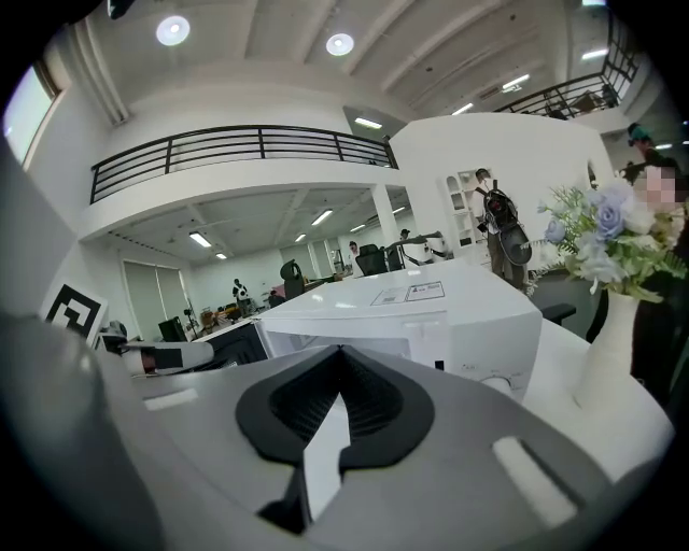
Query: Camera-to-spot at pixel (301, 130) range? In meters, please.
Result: 2.38 m.
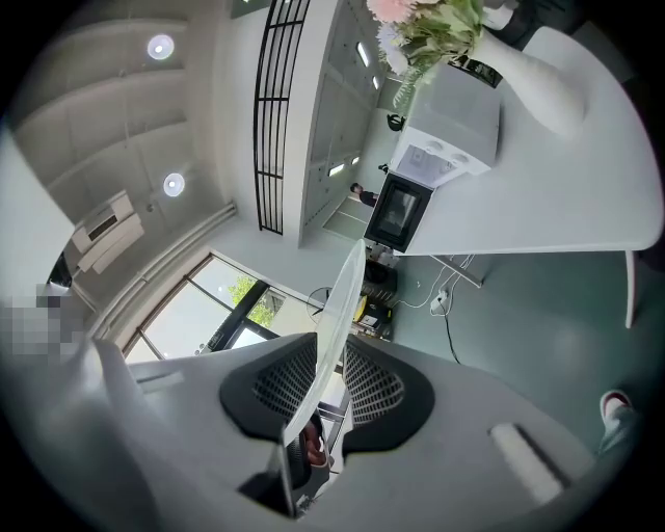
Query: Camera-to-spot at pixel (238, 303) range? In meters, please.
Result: 3.04 m.
